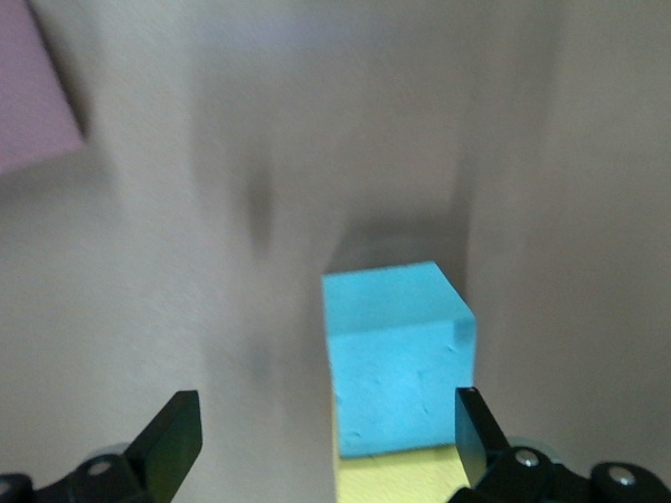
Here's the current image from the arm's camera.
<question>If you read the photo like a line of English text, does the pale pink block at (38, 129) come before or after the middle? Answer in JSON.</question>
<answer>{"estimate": "before"}</answer>
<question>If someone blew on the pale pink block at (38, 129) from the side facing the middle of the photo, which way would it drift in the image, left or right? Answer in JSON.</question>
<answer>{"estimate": "left"}</answer>
